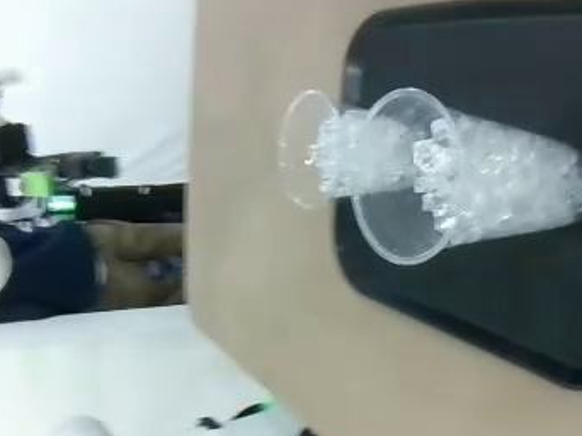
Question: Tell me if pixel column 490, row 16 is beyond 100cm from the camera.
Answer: Nope.

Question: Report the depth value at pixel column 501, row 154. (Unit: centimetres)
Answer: 32.7cm.

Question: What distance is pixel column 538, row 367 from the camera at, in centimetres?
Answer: 42.8cm.

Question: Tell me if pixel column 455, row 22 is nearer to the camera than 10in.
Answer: Nope.

